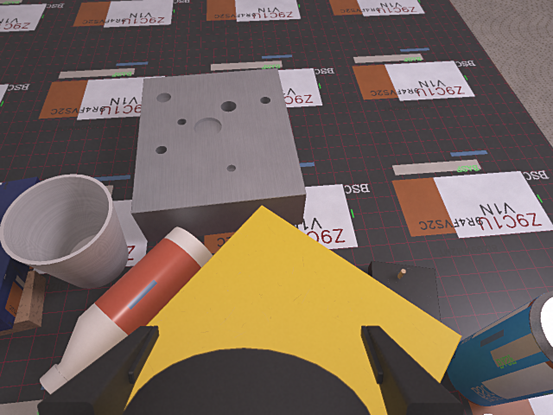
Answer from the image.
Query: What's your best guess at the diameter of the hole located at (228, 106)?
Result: 0.7 inches
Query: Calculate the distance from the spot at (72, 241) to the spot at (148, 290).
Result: 5.3 inches
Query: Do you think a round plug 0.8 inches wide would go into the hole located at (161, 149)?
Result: no
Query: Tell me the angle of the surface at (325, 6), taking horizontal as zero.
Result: 0 deg
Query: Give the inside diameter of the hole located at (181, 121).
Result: 0.4 inches
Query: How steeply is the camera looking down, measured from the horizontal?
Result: 56 deg
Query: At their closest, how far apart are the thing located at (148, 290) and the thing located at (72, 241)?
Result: 0.8 inches
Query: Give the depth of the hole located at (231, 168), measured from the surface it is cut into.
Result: 0.2 inches
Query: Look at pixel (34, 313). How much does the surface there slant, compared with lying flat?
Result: 90 deg
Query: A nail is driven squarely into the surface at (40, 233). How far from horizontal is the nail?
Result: 9 deg
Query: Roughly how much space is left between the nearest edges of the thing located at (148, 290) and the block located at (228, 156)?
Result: 0.4 inches
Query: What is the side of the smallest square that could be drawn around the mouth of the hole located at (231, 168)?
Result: 0.4 inches
